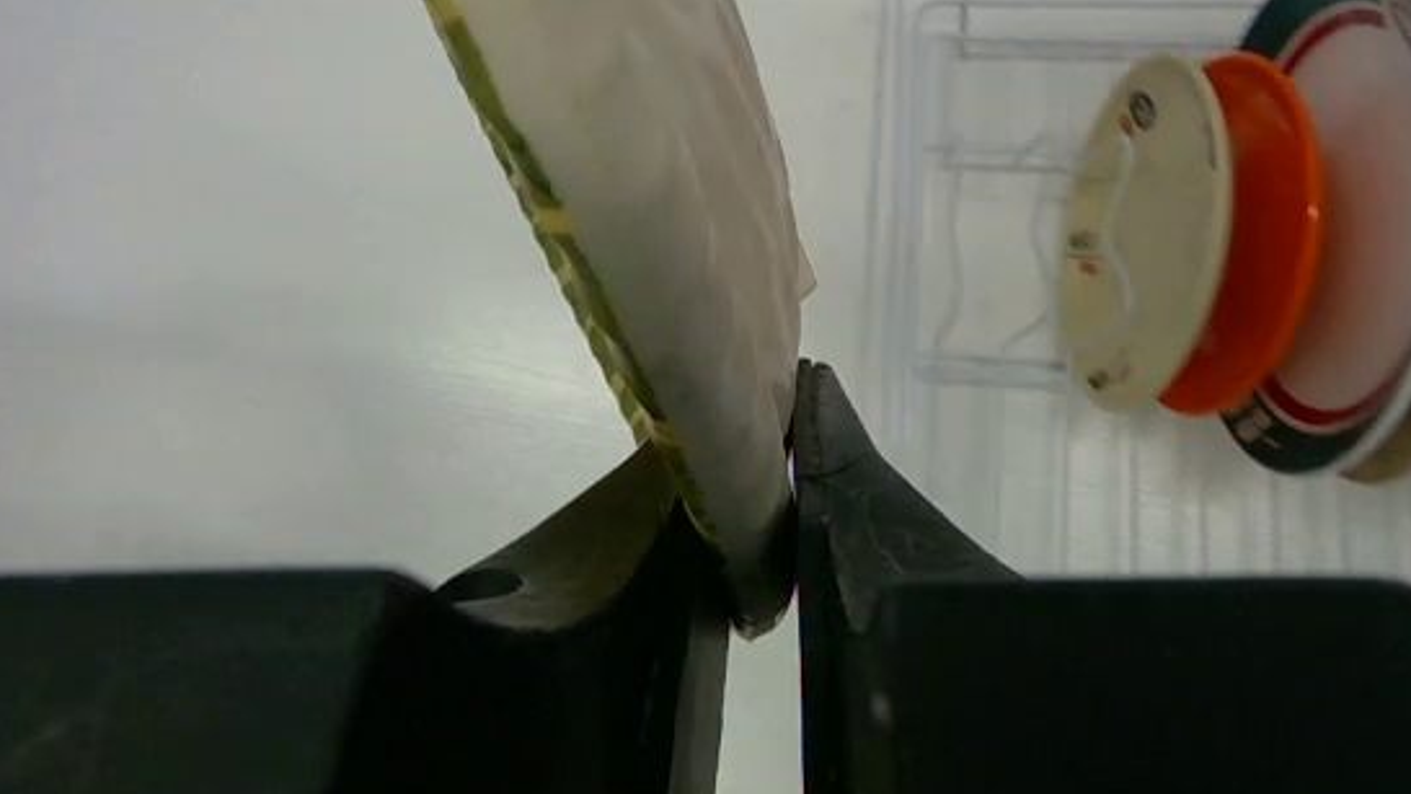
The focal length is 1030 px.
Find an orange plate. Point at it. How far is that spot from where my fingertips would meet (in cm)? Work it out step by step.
Where the fingertips would meet: pixel (767, 383), depth ≈ 14.9 cm
Orange plate: pixel (1272, 267), depth ≈ 36.5 cm
Forward = object depth − fingertip depth = 36.5 − 14.9 = 21.6 cm
Right of the fingertips ≈ 17.4 cm
Down from the fingertips ≈ -1.3 cm
Total distance = √(forward² + right² + down²) = √(21.6² + 17.4² + (-1.3)²) = 27.8 cm
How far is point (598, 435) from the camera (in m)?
0.510
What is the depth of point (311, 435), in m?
0.528
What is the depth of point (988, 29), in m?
0.539
